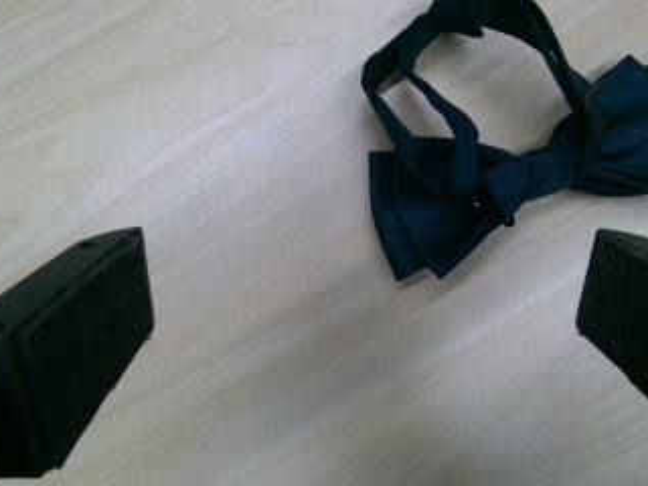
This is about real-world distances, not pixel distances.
A straight line from the point at x=187, y=353 to the point at x=389, y=173 would be 10.0 cm long.
The distance from the point at x=414, y=379 to the point at x=177, y=88 is 14.5 cm.
The point at x=250, y=138 appears at a camera distance of 17.1 cm.
The point at x=414, y=379 appears at a camera distance of 15.5 cm.
The range from the camera to the point at x=389, y=173 is 16.0 cm.
The distance from the camera to the point at x=177, y=88 comes out to 17.6 cm.
